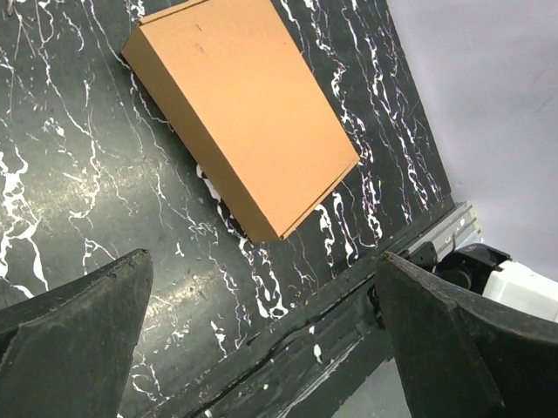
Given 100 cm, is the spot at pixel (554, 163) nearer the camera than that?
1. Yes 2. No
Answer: 1
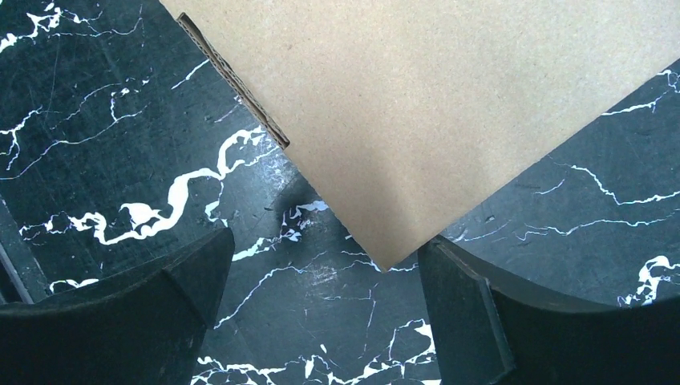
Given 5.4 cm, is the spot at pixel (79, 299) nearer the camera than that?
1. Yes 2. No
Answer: 2
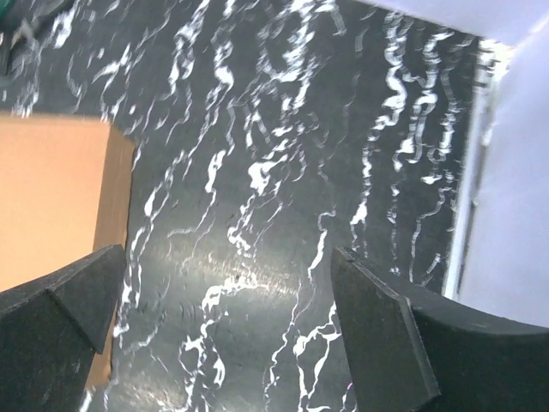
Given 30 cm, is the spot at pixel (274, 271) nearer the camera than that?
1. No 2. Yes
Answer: 1
